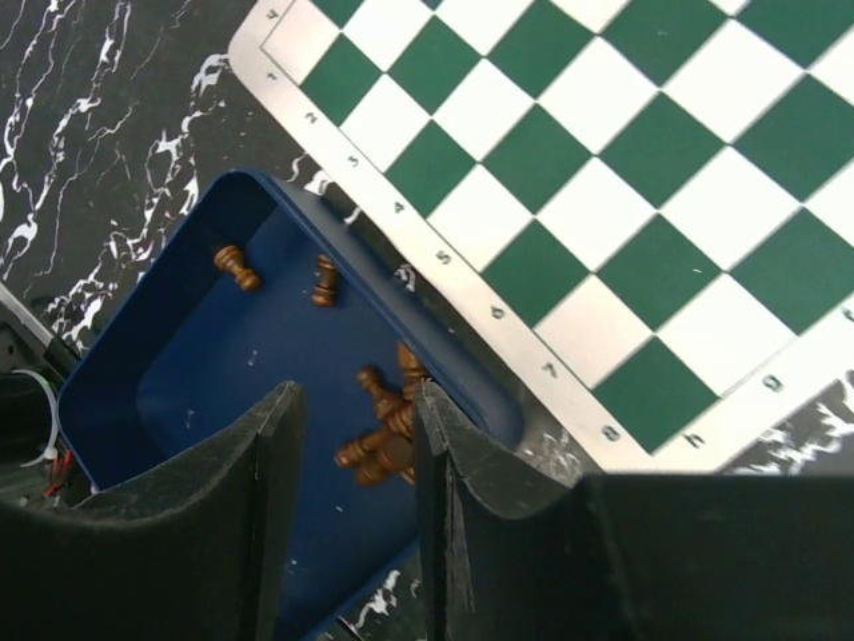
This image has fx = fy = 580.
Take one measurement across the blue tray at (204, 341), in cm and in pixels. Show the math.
Actual span ~ 19.1 cm
Edges: (143, 279), (413, 543)
Span in pixels = sqrt((413 - 143)**2 + (543 - 279)**2) = 378 px
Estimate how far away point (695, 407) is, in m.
0.242
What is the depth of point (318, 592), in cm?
31.4
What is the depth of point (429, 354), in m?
0.234
